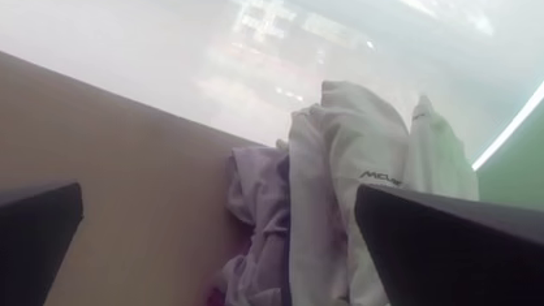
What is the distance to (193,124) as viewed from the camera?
24.76 inches

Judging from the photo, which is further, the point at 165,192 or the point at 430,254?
the point at 165,192

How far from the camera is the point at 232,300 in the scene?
1.411 ft

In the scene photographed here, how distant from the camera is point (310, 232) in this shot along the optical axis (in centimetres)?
45.1

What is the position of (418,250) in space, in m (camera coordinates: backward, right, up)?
(-0.084, 0.029, -0.020)

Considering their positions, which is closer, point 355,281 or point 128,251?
point 355,281

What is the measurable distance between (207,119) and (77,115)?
197 mm

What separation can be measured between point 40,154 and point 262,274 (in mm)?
293

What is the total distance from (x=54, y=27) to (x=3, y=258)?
0.691 meters

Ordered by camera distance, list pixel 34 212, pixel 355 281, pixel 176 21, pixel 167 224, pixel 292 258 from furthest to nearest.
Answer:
pixel 176 21 > pixel 167 224 > pixel 292 258 > pixel 355 281 > pixel 34 212

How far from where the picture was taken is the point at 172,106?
0.653m

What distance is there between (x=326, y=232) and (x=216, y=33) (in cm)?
36.3

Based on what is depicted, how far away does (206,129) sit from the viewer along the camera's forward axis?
0.633 metres

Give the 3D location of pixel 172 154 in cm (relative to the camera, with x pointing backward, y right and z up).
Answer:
(-57.7, -12.9, -0.3)

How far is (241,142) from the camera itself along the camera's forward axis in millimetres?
642

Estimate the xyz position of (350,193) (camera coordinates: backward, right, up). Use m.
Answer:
(-0.416, 0.074, -0.039)

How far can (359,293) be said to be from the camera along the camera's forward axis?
13.94 inches

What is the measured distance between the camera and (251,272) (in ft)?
1.474

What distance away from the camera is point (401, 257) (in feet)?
0.299

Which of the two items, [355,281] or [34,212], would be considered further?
[355,281]

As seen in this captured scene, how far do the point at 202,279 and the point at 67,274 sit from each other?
14.8 cm

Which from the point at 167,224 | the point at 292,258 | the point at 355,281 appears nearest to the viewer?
the point at 355,281

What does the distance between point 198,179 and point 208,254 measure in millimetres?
108
